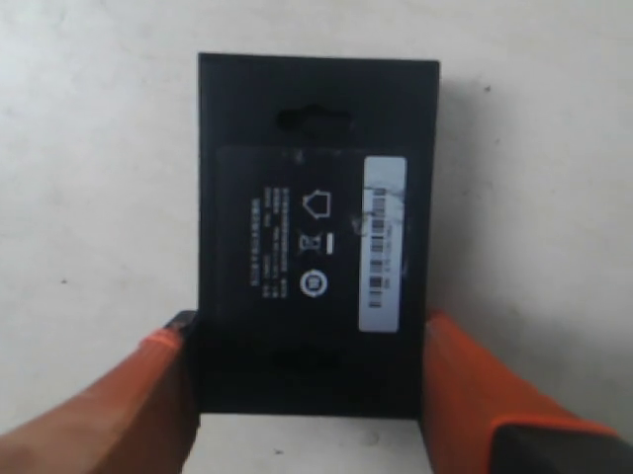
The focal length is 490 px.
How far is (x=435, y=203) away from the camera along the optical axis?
13.3cm

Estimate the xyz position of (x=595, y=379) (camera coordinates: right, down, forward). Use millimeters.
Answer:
(79, 46, 139)

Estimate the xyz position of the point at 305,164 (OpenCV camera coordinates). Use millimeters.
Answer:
(-2, -12, 108)

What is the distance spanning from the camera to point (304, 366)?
0.368 feet

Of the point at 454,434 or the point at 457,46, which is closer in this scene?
the point at 454,434

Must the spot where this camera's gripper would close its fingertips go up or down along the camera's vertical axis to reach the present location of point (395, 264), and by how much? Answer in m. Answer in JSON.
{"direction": "up", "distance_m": 0.021}

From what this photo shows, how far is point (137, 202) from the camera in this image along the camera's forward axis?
0.456ft

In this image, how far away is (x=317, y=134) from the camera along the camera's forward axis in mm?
107

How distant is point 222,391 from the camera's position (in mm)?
112

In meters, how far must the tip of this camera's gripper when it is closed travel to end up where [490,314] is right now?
0.053

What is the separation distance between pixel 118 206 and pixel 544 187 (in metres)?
0.117

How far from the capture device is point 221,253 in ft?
0.361

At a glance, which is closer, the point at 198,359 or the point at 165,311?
the point at 198,359

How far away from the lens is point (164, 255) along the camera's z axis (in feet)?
0.463

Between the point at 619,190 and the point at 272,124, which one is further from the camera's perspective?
the point at 619,190

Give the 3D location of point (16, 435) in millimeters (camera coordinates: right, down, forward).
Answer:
(-39, 29, 64)

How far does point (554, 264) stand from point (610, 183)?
25 millimetres

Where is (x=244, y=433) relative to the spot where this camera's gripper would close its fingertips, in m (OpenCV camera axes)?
(-0.021, 0.034, 0.030)

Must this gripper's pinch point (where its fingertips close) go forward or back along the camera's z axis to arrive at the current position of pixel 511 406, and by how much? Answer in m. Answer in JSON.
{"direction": "back", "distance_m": 0.041}

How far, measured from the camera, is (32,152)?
13.8 cm

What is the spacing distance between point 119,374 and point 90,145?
0.077 meters

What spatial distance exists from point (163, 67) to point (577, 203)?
11.6 cm

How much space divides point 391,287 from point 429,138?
34 millimetres

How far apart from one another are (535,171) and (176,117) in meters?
0.097

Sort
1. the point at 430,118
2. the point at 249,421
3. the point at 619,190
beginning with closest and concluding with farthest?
the point at 430,118
the point at 619,190
the point at 249,421

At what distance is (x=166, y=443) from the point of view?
0.308 feet

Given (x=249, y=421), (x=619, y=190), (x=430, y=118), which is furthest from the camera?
(x=249, y=421)
